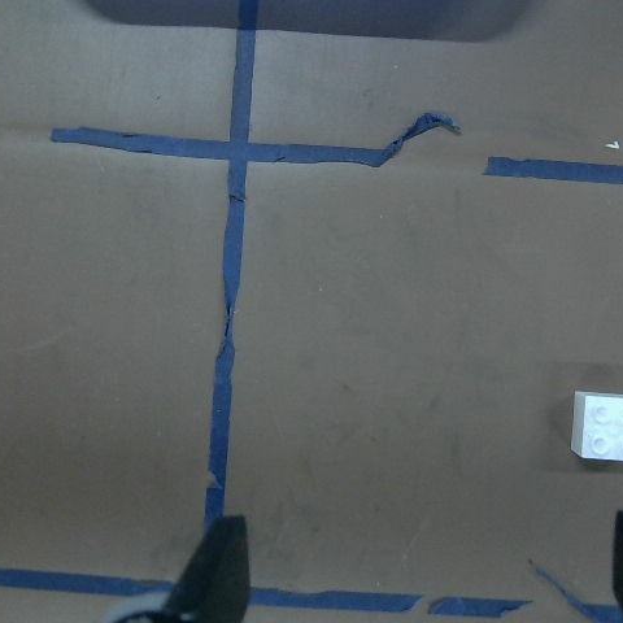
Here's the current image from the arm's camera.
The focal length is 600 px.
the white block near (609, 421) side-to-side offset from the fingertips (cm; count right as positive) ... +10.2
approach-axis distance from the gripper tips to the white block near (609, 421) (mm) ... 143
